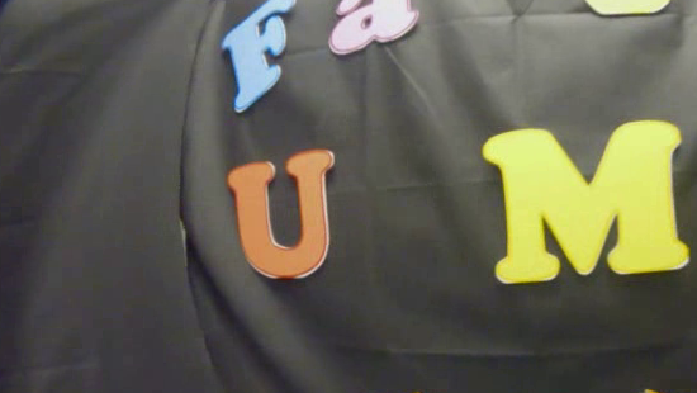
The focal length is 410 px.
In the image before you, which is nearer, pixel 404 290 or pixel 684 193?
pixel 684 193

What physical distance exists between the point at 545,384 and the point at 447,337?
22.6 centimetres

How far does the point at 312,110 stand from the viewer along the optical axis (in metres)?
0.93

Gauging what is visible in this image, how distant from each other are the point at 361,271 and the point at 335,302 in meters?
0.11

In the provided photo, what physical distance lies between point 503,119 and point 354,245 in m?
0.41

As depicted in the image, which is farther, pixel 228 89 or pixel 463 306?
pixel 228 89

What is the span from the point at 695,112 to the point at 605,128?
18.3 cm

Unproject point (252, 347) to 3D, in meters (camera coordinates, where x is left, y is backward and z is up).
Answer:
(0.283, -0.970, -0.411)

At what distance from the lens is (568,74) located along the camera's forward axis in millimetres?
658

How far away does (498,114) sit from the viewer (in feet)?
2.35

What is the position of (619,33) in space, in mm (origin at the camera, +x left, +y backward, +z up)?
(-472, -610, 392)

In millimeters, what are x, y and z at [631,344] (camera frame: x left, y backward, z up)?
(-503, -571, -319)

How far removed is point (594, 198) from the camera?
2.024ft

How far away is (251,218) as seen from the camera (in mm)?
989

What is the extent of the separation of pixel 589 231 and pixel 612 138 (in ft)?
0.66

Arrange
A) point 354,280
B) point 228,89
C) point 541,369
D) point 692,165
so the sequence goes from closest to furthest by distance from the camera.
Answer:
point 692,165 → point 541,369 → point 354,280 → point 228,89

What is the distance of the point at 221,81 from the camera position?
3.567 feet

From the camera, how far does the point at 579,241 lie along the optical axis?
0.63 m

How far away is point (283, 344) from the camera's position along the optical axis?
3.041ft

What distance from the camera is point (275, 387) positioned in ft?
3.10

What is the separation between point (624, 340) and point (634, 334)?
2.5 cm

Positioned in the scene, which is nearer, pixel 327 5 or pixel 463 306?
pixel 463 306

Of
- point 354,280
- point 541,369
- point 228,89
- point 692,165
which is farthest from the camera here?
point 228,89
